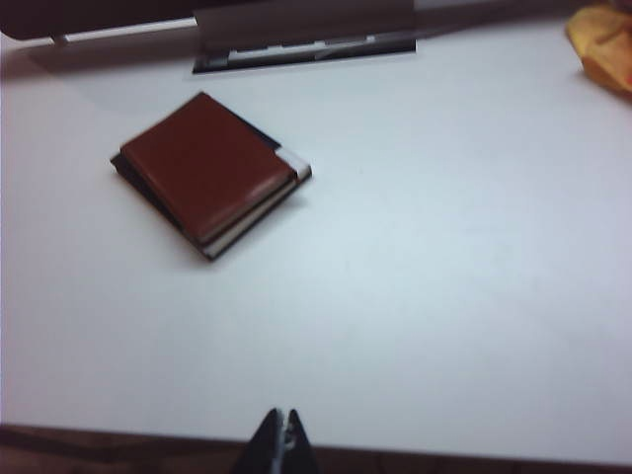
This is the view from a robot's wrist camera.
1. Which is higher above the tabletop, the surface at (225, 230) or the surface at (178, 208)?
the surface at (178, 208)
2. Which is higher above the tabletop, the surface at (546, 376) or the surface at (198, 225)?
the surface at (198, 225)
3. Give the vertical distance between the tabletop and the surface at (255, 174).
about 0.045 metres
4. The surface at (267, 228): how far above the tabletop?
about 0.000 metres
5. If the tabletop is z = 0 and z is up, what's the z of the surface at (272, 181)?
about 0.043 metres
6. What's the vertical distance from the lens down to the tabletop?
about 0.453 metres
